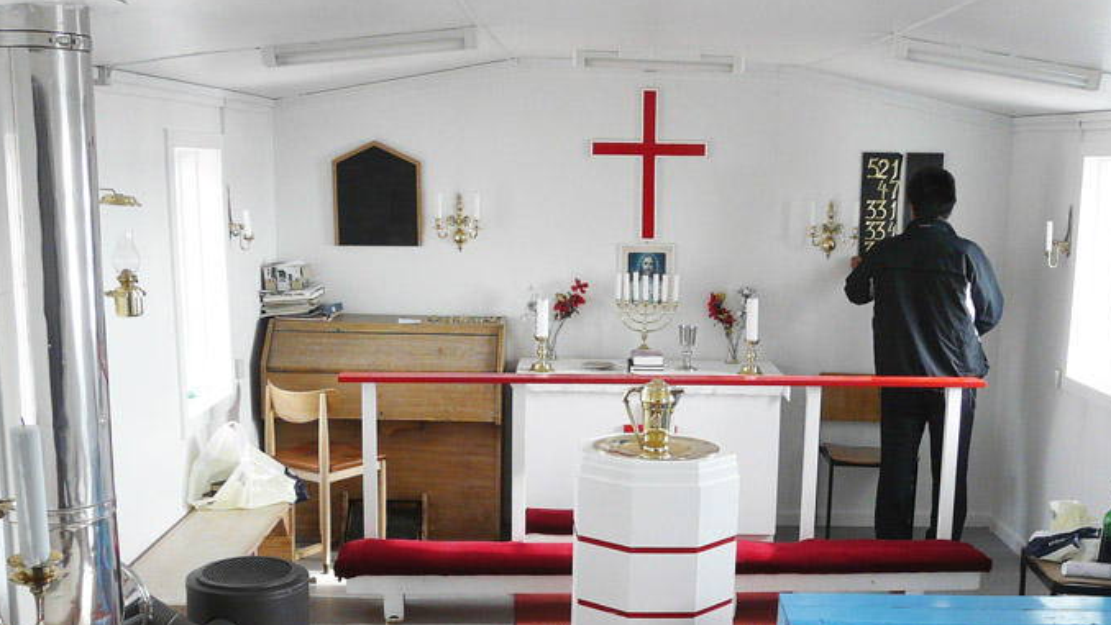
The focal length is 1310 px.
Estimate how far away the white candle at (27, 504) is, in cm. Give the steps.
Endpoints: (24, 423), (36, 567)
Real size ≈ 17.9 cm
Size in the image = √((36 − 24)² + (567 − 423)²) = 144 px
Distance = focal length × real size / size in the image = 1310 × 17.9 / 144 = 162.8 cm
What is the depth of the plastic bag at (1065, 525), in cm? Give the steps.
Endpoints: (1025, 543), (1098, 543)
Real size ≈ 28.8 cm
Size in the image = 1098 − 1025 = 73 px
Distance = focal length × real size / size in the image = 1310 × 28.8 / 73 = 516.8 cm
